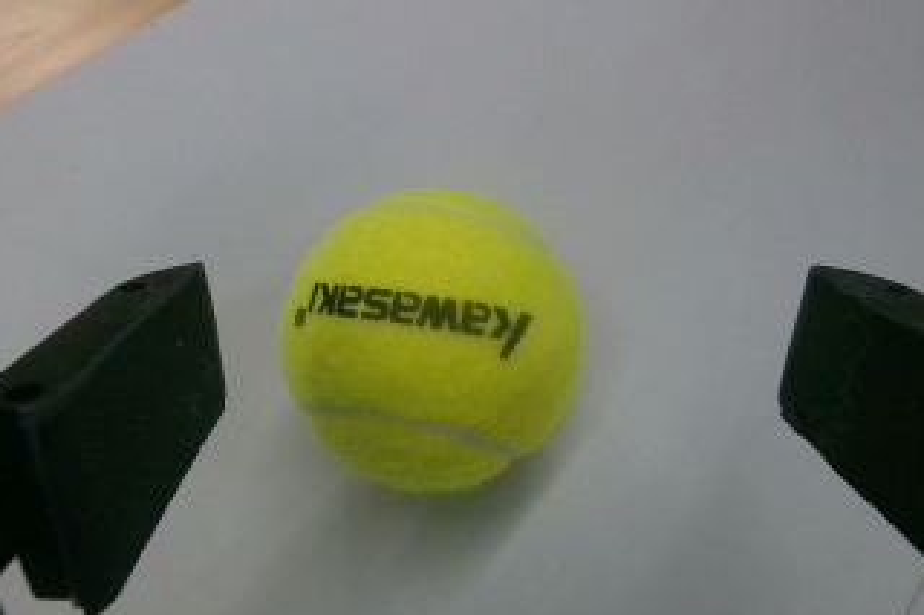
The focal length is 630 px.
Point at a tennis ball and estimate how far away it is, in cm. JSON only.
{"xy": [428, 324], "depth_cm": 11.1}
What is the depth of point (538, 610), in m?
0.148
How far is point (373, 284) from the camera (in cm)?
11.4
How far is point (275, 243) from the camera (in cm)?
18.7
